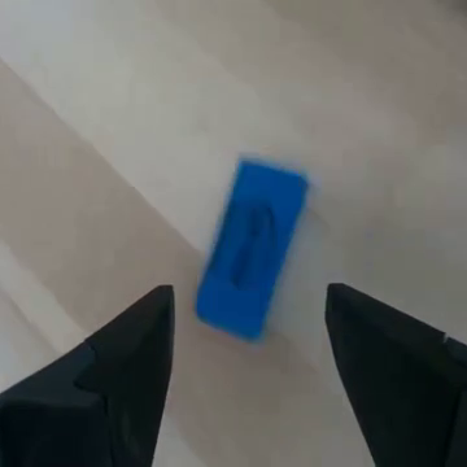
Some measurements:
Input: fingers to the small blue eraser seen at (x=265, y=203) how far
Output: 28 millimetres
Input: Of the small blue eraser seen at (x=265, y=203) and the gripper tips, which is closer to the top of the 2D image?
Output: the small blue eraser seen at (x=265, y=203)
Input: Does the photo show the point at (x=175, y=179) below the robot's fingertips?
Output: no
